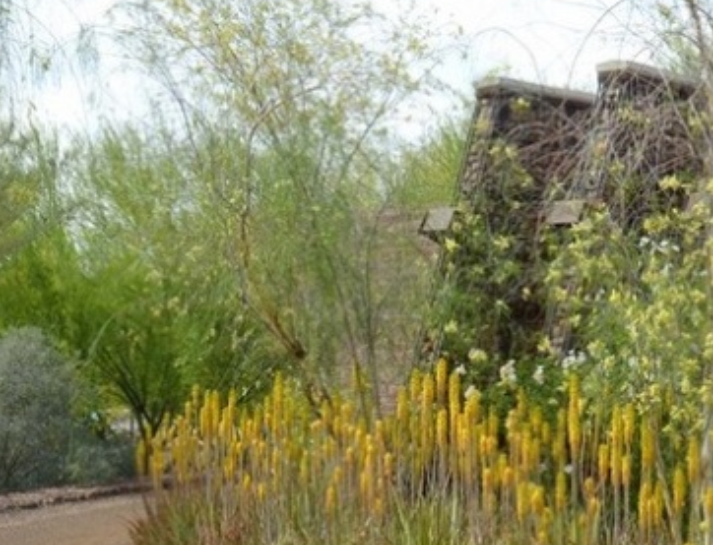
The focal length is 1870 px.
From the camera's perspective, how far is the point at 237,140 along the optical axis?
49.1 ft

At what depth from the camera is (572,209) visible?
43.9 feet

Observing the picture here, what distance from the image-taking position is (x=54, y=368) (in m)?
18.6

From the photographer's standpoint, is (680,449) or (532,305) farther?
(532,305)

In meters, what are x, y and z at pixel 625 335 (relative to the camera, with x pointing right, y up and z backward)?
(1.76, -0.41, -12.14)

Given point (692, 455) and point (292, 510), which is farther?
point (292, 510)

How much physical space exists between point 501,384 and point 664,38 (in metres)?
2.76

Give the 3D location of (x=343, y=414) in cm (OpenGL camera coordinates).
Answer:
(-7, -80, -1059)

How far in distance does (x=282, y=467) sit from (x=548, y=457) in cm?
234

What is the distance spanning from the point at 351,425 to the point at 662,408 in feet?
7.19

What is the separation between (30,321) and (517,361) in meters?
8.18

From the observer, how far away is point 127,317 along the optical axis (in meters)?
20.6

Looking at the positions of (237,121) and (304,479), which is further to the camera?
(237,121)

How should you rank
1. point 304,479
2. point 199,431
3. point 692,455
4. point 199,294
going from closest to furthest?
point 692,455 < point 304,479 < point 199,431 < point 199,294

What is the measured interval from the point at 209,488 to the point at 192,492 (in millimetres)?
412

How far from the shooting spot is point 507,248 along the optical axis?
48.2ft

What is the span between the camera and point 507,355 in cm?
1500

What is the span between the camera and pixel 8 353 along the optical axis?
18449 mm

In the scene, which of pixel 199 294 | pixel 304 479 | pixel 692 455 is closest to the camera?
pixel 692 455

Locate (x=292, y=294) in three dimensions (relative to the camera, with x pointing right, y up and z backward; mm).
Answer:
(-507, -172, -14823)

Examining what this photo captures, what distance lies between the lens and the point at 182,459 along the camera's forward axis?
12.1 metres

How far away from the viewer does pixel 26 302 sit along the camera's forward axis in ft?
69.7

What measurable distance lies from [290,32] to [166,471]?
588 cm
